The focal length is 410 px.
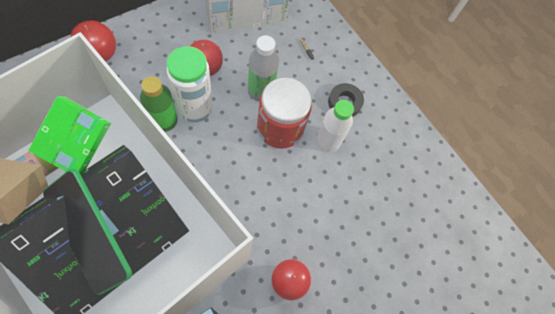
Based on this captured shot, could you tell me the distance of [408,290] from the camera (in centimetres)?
68.3

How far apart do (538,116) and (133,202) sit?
173.3 cm

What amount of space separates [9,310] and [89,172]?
0.209 metres

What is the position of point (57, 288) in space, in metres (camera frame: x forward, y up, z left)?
(0.559, -0.178, 0.297)

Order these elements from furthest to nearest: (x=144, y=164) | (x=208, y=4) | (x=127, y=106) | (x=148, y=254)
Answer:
(x=208, y=4)
(x=144, y=164)
(x=127, y=106)
(x=148, y=254)

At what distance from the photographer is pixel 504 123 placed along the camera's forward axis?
169.5 cm

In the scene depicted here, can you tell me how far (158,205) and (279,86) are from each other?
268 mm

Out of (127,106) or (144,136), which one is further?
(144,136)

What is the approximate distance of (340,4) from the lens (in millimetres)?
1858

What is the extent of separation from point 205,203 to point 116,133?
0.739ft

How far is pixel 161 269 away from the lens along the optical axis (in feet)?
2.153

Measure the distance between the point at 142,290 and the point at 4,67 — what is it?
19.44 inches

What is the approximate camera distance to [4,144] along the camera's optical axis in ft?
2.214

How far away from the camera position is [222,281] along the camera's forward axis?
2.140 ft

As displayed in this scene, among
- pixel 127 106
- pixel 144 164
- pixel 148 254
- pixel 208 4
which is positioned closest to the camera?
pixel 148 254

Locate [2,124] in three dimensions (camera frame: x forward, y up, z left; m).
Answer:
(0.640, 0.050, 0.425)

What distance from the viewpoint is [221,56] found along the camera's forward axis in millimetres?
771

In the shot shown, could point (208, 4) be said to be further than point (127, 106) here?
Yes

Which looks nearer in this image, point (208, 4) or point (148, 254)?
point (148, 254)

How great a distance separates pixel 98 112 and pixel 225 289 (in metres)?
0.390

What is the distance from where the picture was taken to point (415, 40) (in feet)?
5.969

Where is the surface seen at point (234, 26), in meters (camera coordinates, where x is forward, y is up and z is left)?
(0.843, 0.266, 0.087)

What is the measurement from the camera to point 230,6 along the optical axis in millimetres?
789
